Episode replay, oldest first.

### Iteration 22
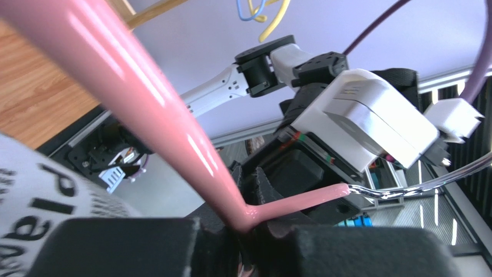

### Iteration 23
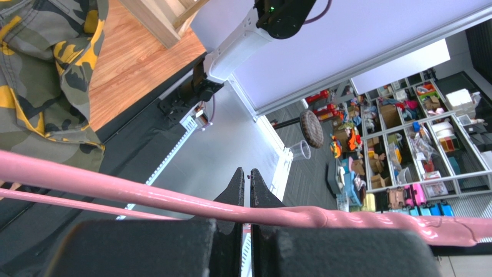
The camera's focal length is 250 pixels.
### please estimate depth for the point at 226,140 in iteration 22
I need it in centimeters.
86.3 cm

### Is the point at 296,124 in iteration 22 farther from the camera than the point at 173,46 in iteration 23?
no


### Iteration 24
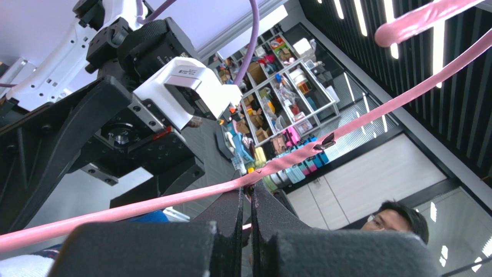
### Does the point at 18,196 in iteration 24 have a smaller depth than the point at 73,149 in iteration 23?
yes

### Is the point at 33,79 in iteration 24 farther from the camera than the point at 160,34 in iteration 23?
no

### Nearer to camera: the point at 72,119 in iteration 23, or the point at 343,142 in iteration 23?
the point at 72,119 in iteration 23

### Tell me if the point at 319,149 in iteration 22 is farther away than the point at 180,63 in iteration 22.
no

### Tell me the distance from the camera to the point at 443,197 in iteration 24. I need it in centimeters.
316.7 cm

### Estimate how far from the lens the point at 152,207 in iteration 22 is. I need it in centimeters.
61.6 cm

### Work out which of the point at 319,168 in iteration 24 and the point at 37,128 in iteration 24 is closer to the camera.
the point at 37,128 in iteration 24

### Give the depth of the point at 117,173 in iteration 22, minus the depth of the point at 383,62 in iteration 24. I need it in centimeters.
-329.9 cm

